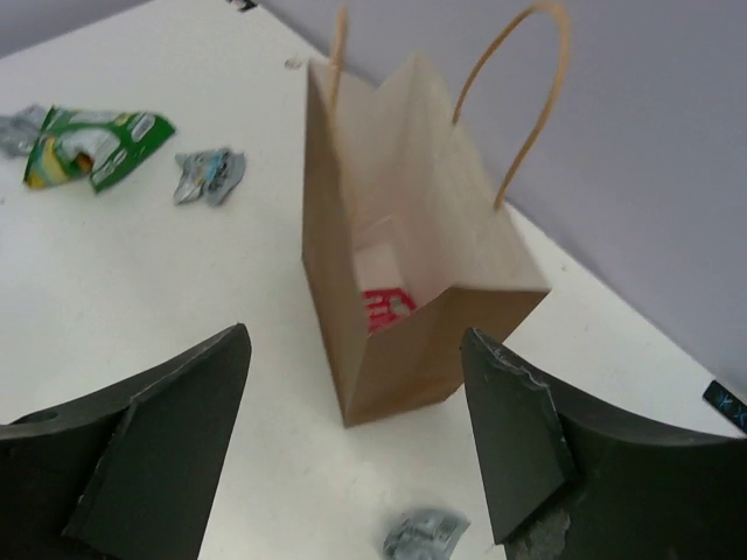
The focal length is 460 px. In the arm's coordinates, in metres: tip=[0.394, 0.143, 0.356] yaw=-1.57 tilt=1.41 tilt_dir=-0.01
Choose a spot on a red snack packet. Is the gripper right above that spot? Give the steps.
Red snack packet: pixel (390, 303)
Going straight down, the gripper lands at: (333, 476)
Error right in the image ≈ 0.054 m
Error up in the image ≈ 0.178 m
Image right, in the arm's axes = (cos(yaw), sin(yaw)) = (cos(-1.57), sin(-1.57)) = (0.001, -1.000)
Image up, in the arm's axes = (-sin(yaw), cos(yaw)) = (1.000, 0.001)
Move = error right * image right + error up * image up = 0.054 * (0.001, -1.000) + 0.178 * (1.000, 0.001) = (0.178, -0.054) m
New position = tip + move = (0.394, 0.143) + (0.178, -0.054) = (0.572, 0.089) m
Distance to move = sqrt(0.178^2 + (-0.054)^2) = 0.186 m
Lined up (within 0.02 m)? 0.186 >= 0.02, so no
